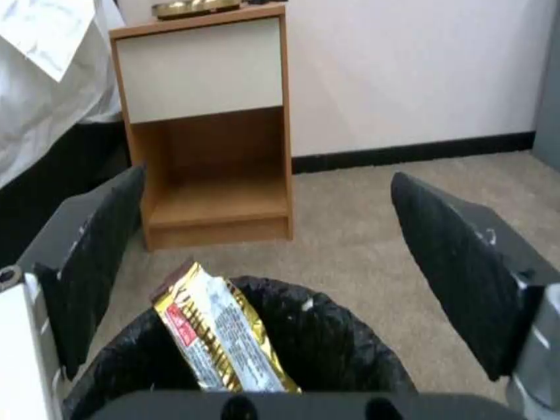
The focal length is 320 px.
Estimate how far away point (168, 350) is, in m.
0.304
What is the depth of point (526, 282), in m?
0.082
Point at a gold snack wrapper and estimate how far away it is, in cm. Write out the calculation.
Position in the image: (215, 326)
Endpoints: (186, 360), (258, 318)
Span in pixels = sqrt((258 - 186)^2 + (360 - 318)^2) = 83 px
True span ≈ 7.1 cm
Distance = focal length * true span / span in pixels = 320 * 7.1 / 83 = 27.4 cm
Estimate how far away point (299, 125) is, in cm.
109.7
